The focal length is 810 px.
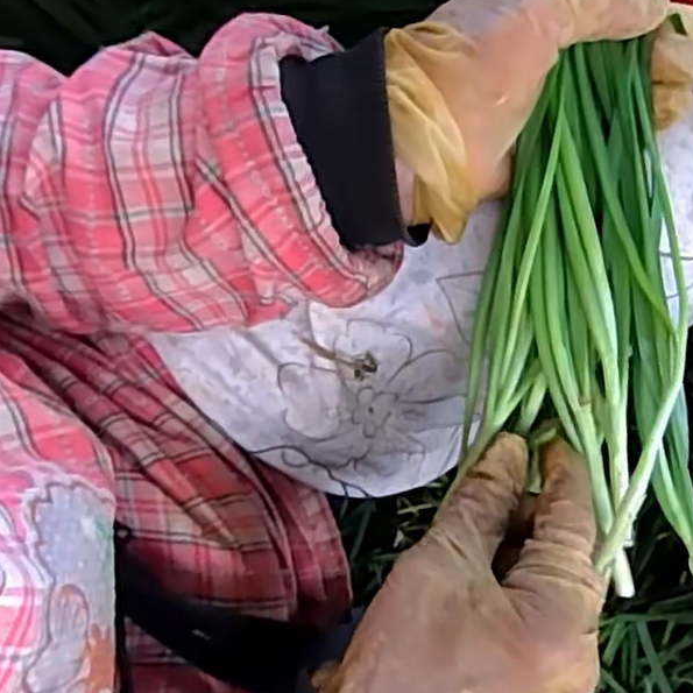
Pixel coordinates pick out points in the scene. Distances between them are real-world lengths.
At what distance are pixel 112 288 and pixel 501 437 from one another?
0.487ft

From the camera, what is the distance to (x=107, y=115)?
279mm

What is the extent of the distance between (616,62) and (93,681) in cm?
25.8

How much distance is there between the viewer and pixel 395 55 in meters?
0.25

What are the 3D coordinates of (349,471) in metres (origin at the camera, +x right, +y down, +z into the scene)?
(0.005, 0.059, 0.386)

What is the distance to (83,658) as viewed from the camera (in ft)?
0.78

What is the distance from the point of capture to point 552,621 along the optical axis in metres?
0.23

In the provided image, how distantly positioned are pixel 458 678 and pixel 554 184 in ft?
0.53

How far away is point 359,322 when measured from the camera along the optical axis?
0.34 meters

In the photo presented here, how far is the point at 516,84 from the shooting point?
0.25 meters

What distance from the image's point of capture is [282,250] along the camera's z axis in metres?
0.27

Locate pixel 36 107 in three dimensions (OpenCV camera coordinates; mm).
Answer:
(-100, -80, 286)

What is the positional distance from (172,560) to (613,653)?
0.31 meters

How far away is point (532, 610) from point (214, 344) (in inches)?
7.03

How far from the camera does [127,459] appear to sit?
33.4 cm

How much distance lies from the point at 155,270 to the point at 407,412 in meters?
0.14

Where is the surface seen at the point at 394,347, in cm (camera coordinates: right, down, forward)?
(2.3, 0.0, 34.7)

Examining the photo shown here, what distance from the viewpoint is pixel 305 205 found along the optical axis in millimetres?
260
